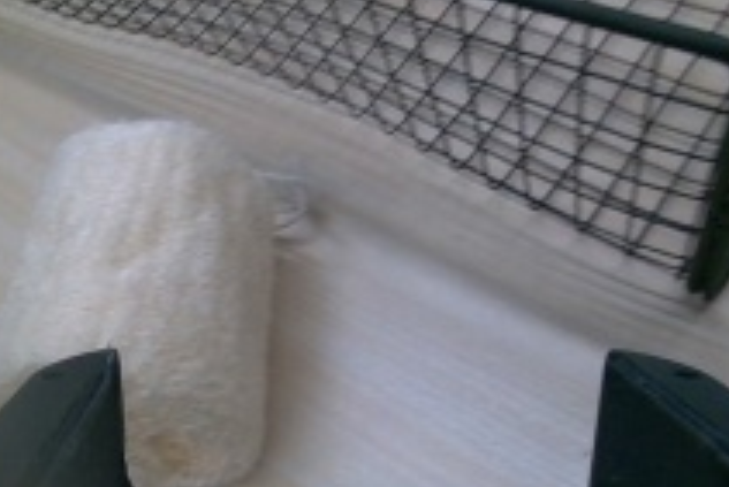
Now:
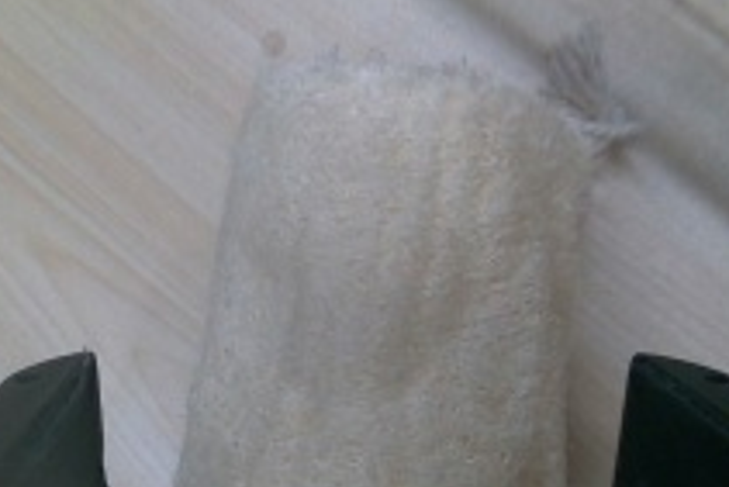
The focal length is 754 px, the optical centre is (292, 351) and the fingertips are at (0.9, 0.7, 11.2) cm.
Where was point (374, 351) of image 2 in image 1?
[97, 247]
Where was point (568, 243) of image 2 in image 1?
[244, 217]
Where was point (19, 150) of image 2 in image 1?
out of view
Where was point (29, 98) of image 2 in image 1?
out of view
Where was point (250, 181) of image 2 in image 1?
[42, 193]
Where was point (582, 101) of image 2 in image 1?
[290, 197]
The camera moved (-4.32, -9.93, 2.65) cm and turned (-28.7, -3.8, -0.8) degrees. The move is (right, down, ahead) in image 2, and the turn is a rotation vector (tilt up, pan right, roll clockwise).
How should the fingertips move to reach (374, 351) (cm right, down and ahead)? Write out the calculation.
Same point in image 1: (97, 247)
Lens distortion: small
Without the rotation = (97, 247) rotated by (28.7, 3.8, 0.8) degrees = (117, -205)
Disparity in y = -205 − 351 = -556 px
Pixels from centre = -205 − 351 = -556 px
Depth = (focal length × move down − pixels from centre × move ahead) ÷ disparity = (754 × (-9.93) − (-556) × 2.65) ÷ (-556) = (-7487.22 − (-1473.4)) ÷ (-556) = -6013.82 ÷ (-556) = 10.8 cm
Right of the camera = (x − centre x) × depth ÷ focal length = (374 − 292) × 10.8 ÷ 754 = 1.2 cm
Down from the camera = (y − centre y) × depth ÷ focal length = (351 − 351) × 10.8 ÷ 754 = 0.0 cm
Offset = (right, down, depth) − fingertips = (1.2, 0.0, 10.8) − (0.9, 0.7, 11.2) = (0.3, -0.7, -0.4) cm
Between the fingers? yes
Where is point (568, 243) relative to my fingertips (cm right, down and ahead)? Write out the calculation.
Same point in image 1: (244, 217)
Lens distortion: small
Without the rotation = (244, 217) rotated by (28.7, 3.8, 0.8) degrees = (295, -254)
Disparity in y = -254 − 243 = -497 px
Pixels from centre = -254 − 351 = -605 px
Depth = (focal length × move down − pixels from centre × move ahead) ÷ disparity = (754 × (-9.93) − (-605) × 2.65) ÷ (-497) = (-7487.22 − (-1603.25)) ÷ (-497) = -5883.97 ÷ (-497) = 11.8 cm
Right of the camera = (x − centre x) × depth ÷ focal length = (568 − 292) × 11.8 ÷ 754 = 4.3 cm
Down from the camera = (y − centre y) × depth ÷ focal length = (243 − 351) × 11.8 ÷ 754 = -1.7 cm
Offset = (right, down, depth) − fingertips = (4.3, -1.7, 11.8) − (0.9, 0.7, 11.2) = (3.4, -2.4, 0.6) cm
Between the fingers? no
